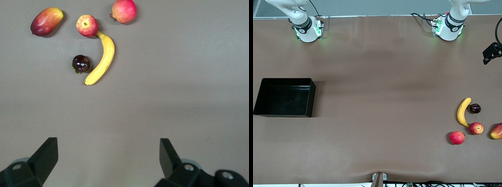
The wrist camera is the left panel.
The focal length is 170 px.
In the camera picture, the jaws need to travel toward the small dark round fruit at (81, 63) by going up.
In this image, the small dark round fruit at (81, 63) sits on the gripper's left.
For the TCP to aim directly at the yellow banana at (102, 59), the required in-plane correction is 1.8 inches to the left and 3.9 inches up.
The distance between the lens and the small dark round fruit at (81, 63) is 22.6 inches.
